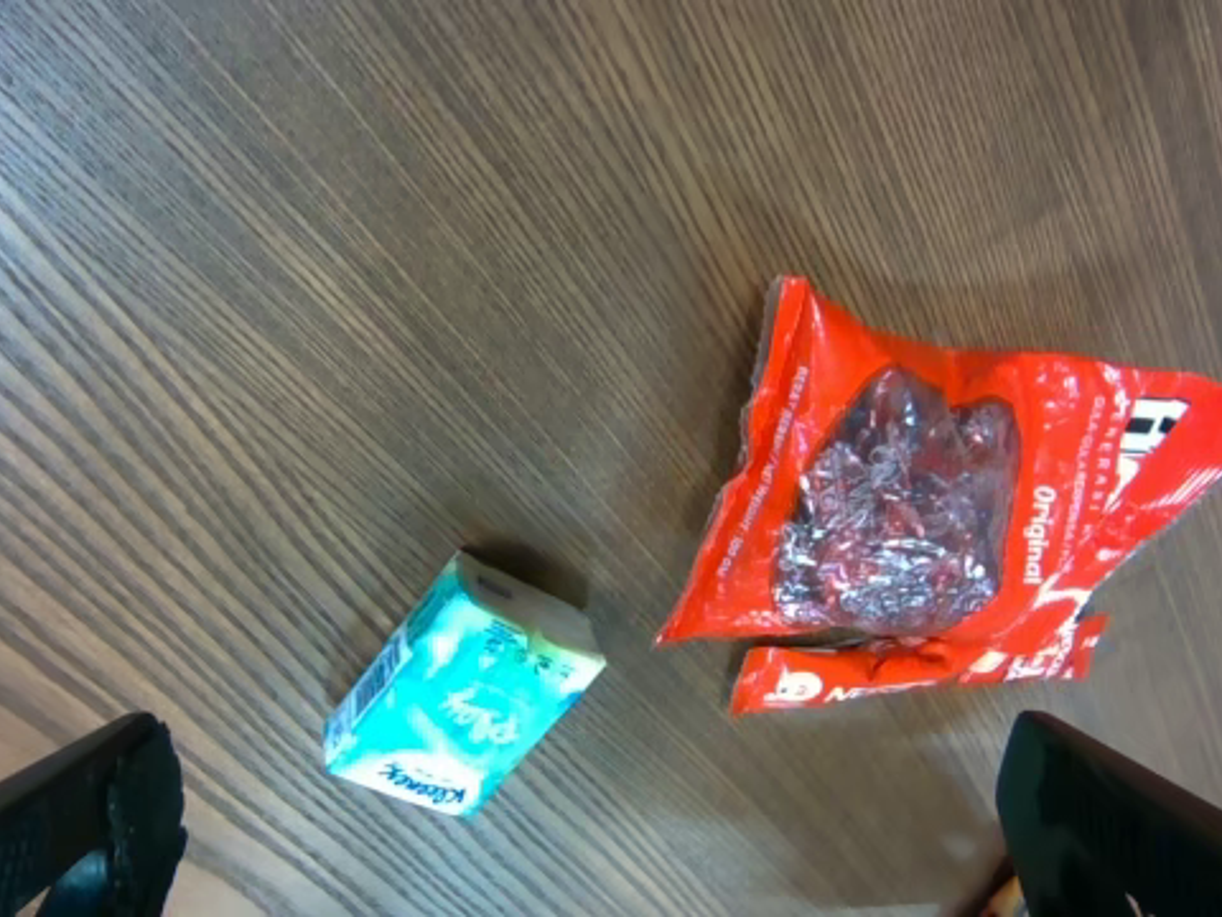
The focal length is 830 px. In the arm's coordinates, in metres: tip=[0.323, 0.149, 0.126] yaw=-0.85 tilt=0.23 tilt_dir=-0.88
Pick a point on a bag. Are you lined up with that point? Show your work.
Bag: at (961, 475)
Where the gripper would land: (466, 356)
Gap right in the picture ≈ 0.131 m
Gap up in the picture ≈ -0.031 m
Picture right, in the arm's axes = (cos(yaw), sin(yaw)) = (cos(-0.85), sin(-0.85)) = (0.660, -0.751)
Picture up, in the arm's axes = (-sin(yaw), cos(yaw)) = (0.751, 0.660)
Move = gap right · picture right + gap up · picture up = 0.131 · (0.660, -0.751) + (-0.031) · (0.751, 0.660) = (0.063, -0.119) m
Goal = tip + move = (0.323, 0.149) + (0.063, -0.119) = (0.386, 0.030) m
Length of the move = √(0.063² + (-0.119)²) = 0.135 m
Lined up (within 0.02 m)? 0.135 ≥ 0.02, so no
